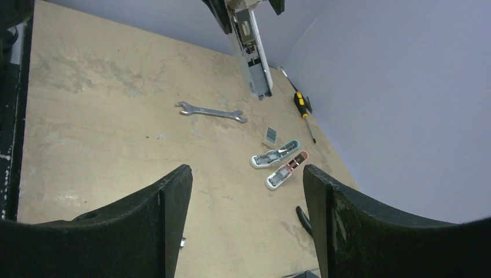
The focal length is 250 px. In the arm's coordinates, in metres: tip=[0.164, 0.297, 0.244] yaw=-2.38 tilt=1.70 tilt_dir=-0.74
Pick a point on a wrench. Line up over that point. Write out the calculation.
Wrench: at (191, 109)
Spot straight below the gripper: below the picture
Error right in the picture ~ -0.004 m
Error up in the picture ~ 0.327 m
Picture right, in the arm's axes = (cos(yaw), sin(yaw)) = (cos(-2.38), sin(-2.38)) = (-0.724, -0.690)
Picture up, in the arm's axes = (-sin(yaw), cos(yaw)) = (0.690, -0.724)
Move = error right * picture right + error up * picture up = -0.004 * (-0.724, -0.690) + 0.327 * (0.690, -0.724) = (0.229, -0.234) m
Goal = tip + move = (0.164, 0.297) + (0.229, -0.234) = (0.393, 0.063) m
Length of the move = sqrt(0.229**2 + (-0.234)**2) = 0.327 m
Lined up before moving (within 0.02 m)? 0.327 >= 0.02, so no
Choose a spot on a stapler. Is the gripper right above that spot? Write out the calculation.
Stapler: at (239, 22)
Spot straight below the gripper: below the picture
Error right in the picture ~ -0.029 m
Error up in the picture ~ 0.113 m
Picture right, in the arm's axes = (cos(yaw), sin(yaw)) = (cos(-2.38), sin(-2.38)) = (-0.724, -0.690)
Picture up, in the arm's axes = (-sin(yaw), cos(yaw)) = (0.690, -0.724)
Move = error right * picture right + error up * picture up = -0.029 * (-0.724, -0.690) + 0.113 * (0.690, -0.724) = (0.099, -0.062) m
Goal = tip + move = (0.164, 0.297) + (0.099, -0.062) = (0.263, 0.235) m
Length of the move = sqrt(0.099**2 + (-0.062)**2) = 0.117 m
Lined up (within 0.02 m)? 0.117 >= 0.02, so no
